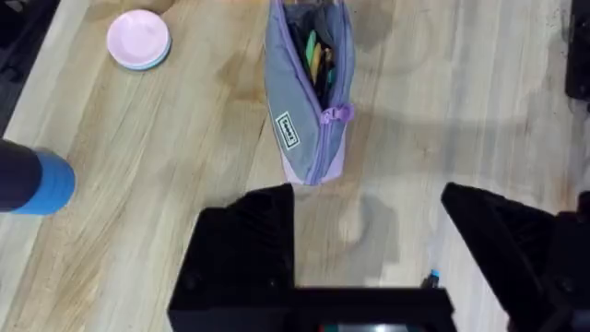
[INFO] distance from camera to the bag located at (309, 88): 343 mm
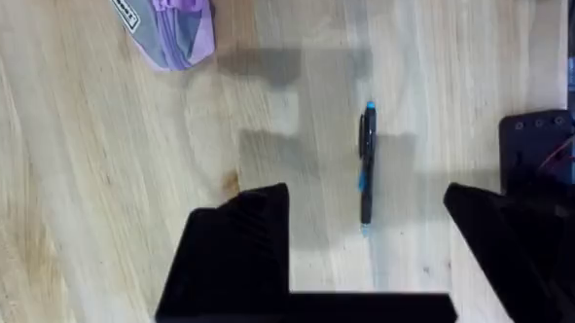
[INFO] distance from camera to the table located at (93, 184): 402 mm
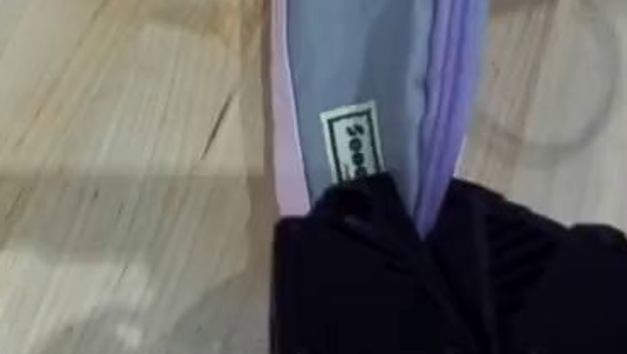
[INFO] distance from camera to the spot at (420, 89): 189 mm
